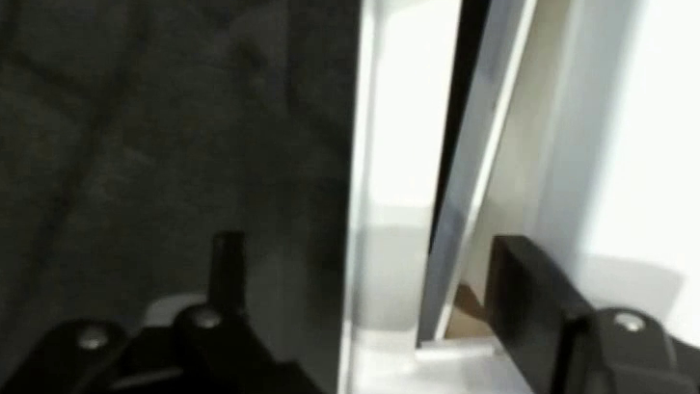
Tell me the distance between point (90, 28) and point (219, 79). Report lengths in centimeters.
I get 3.7 cm.
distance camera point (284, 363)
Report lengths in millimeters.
Looks like 102 mm.
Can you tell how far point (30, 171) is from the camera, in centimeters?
Its depth is about 19.7 cm.
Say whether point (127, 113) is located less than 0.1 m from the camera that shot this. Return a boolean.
False
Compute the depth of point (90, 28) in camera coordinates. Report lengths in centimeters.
Somewhere near 18.0 cm.
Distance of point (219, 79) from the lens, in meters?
The camera is 0.192 m from point (219, 79).
